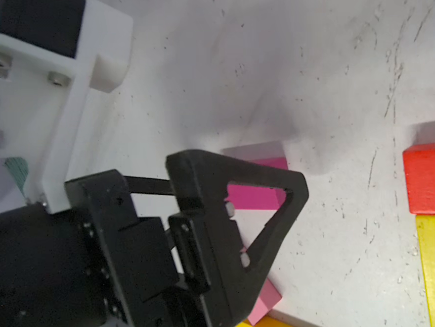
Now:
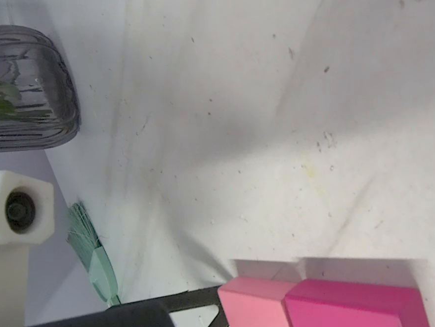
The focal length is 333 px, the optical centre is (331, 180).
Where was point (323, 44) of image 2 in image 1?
[240, 9]
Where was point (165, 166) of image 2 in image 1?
[123, 87]
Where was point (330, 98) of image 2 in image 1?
[243, 41]
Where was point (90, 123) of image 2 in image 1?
hidden
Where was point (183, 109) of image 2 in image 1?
[144, 42]
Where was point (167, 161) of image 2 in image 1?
[126, 83]
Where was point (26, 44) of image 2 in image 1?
out of view
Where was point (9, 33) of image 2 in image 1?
out of view
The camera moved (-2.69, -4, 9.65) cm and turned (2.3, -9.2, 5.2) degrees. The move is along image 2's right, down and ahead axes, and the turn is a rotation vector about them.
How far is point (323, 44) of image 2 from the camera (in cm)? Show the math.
Match in image 1: (240, 9)
Lens distortion: small, but non-square pixels can throw off triangulation
Depth ~ 11.4 cm
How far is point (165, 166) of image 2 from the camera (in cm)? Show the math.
Match in image 1: (123, 87)
Lens distortion: small, but non-square pixels can throw off triangulation
Depth ~ 22.5 cm
